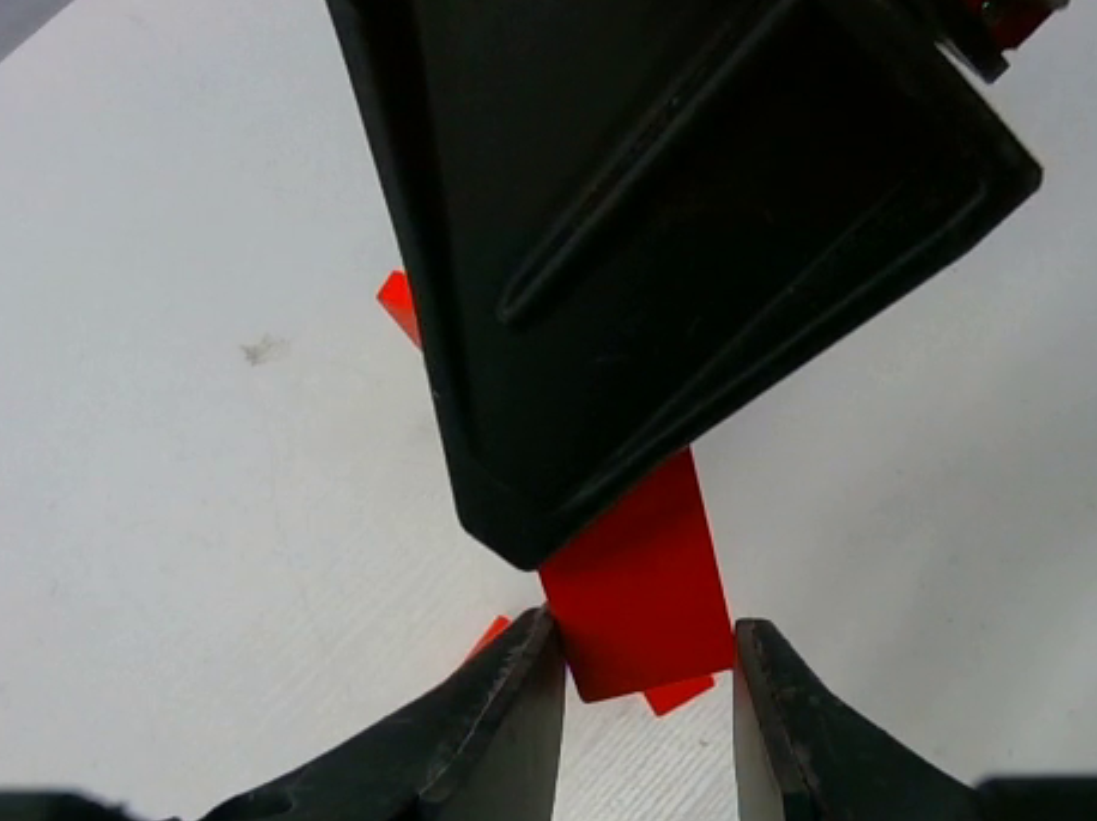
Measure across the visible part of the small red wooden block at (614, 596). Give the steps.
Actual span ≈ 2.5 cm
Edge pixels: (552, 612), (719, 570)
Apparent span = √((719 - 552)² + (612 - 570)²) = 172 px
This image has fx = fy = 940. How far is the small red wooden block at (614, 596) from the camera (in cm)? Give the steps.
Depth = focal length · actual span / apparent span = 940 · 2.5 / 172 = 13.7 cm
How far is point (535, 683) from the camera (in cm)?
11.6
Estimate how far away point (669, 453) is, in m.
0.110
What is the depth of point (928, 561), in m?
0.350
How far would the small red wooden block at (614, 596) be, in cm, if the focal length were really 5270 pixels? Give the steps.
Depth = focal length · actual span / apparent span = 5270 · 2.5 / 172 = 76.6 cm
